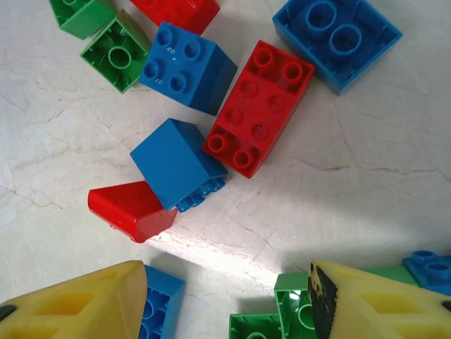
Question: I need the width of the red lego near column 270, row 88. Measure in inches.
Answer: 1.3in

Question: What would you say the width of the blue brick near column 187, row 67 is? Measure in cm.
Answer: 3.1cm

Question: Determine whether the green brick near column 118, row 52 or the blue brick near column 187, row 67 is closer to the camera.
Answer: the blue brick

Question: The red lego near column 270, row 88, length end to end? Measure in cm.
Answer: 6.2cm

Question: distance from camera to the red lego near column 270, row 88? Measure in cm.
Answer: 13.7cm

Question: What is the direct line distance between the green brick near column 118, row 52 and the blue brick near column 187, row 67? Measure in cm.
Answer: 6.2cm

